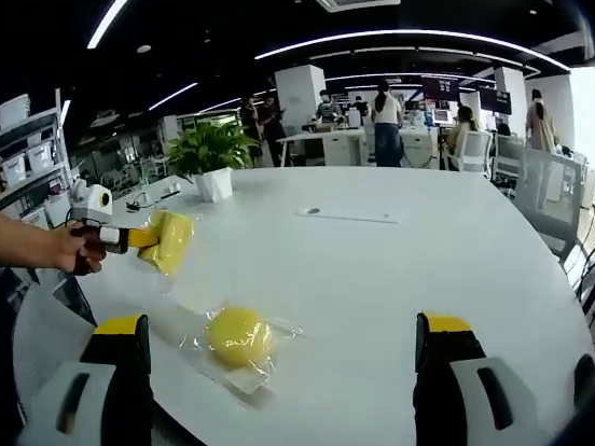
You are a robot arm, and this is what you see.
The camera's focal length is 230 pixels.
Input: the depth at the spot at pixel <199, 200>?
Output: 36.4 in
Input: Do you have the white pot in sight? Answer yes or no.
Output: Yes
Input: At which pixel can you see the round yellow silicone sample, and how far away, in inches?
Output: <239, 336>, 9.6 in
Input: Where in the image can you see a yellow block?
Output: <171, 240>
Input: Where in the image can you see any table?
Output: <388, 276>
